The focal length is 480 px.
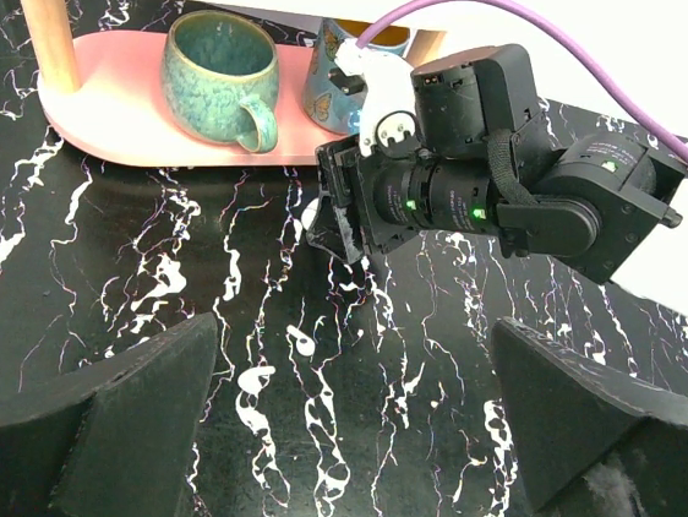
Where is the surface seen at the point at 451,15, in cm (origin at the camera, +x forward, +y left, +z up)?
(40.0, -9.0, 20.5)

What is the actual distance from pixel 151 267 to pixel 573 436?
38.4cm

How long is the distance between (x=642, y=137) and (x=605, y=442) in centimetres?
86.8

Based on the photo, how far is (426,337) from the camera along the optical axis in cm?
45.4

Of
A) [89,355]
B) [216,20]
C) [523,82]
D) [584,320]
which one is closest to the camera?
[523,82]

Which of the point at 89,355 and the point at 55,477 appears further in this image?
the point at 89,355

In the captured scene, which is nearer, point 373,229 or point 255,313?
point 373,229

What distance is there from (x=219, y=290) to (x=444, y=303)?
0.220 meters

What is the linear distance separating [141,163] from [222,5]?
299mm

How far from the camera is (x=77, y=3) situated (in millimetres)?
561

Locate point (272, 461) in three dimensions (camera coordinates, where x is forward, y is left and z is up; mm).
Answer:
(357, 54, -152)

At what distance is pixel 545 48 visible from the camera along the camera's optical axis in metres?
0.686

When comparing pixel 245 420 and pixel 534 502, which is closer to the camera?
pixel 534 502

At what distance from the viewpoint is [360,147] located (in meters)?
0.362

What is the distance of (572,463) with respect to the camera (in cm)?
9.2

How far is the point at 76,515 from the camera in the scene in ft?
0.252

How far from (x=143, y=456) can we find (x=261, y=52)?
42.1cm

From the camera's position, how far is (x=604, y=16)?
0.644 metres

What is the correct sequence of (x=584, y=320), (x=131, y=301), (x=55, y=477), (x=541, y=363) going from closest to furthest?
(x=55, y=477)
(x=541, y=363)
(x=131, y=301)
(x=584, y=320)

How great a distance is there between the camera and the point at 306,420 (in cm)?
38.0

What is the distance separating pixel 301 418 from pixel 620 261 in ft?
0.841

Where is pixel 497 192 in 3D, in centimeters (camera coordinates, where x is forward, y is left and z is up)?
(29.8, -9.7, 4.1)

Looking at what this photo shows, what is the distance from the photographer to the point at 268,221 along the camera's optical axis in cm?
47.4
